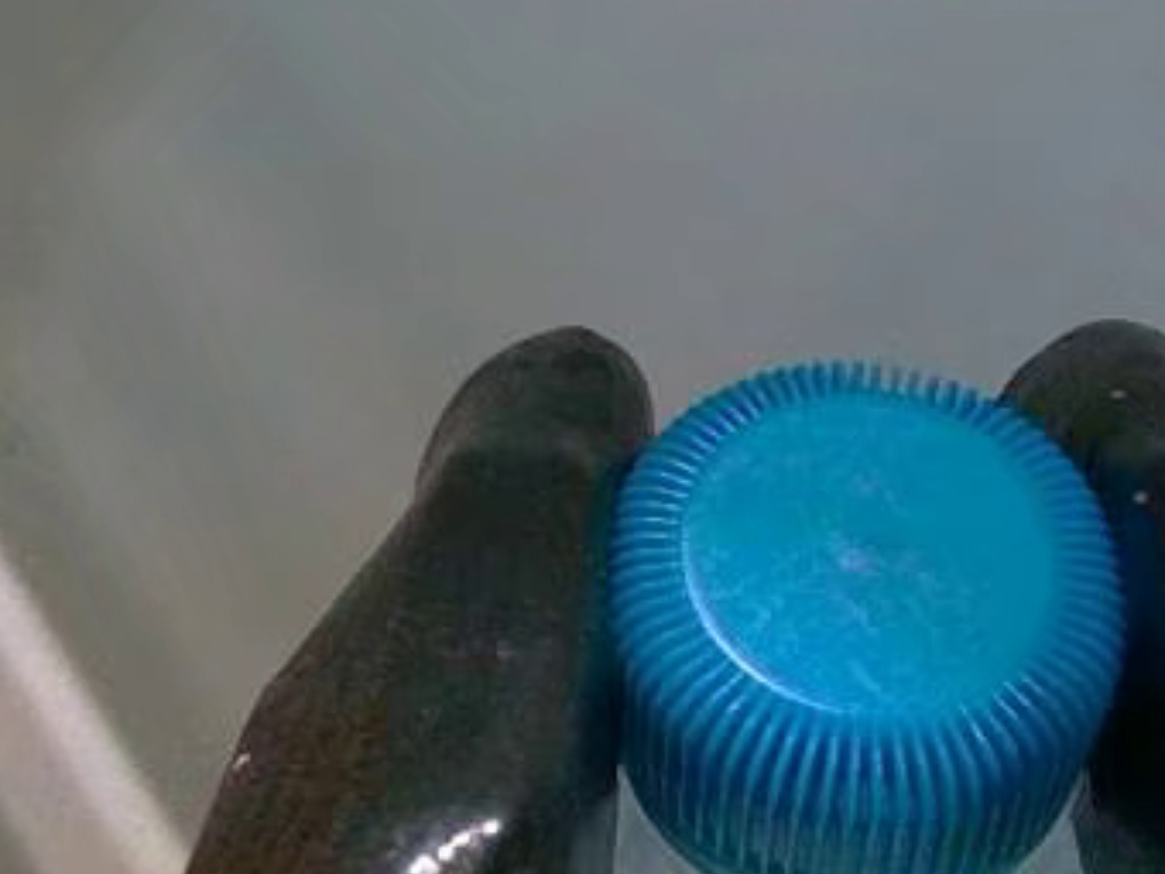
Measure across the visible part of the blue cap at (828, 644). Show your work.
Real size ≈ 2.6 cm
Edges: (618, 644), (1122, 644)
Size in the image = 1122 - 618 = 504 px
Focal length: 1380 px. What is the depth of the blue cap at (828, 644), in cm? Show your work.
Depth = focal length * real size / size in the image = 1380 * 2.6 / 504 = 7.1 cm
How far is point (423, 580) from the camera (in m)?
0.068
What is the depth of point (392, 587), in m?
0.068
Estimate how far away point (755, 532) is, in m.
0.074
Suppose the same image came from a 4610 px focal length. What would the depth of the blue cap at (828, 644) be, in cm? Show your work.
Depth = focal length * real size / size in the image = 4610 * 2.6 / 504 = 23.8 cm
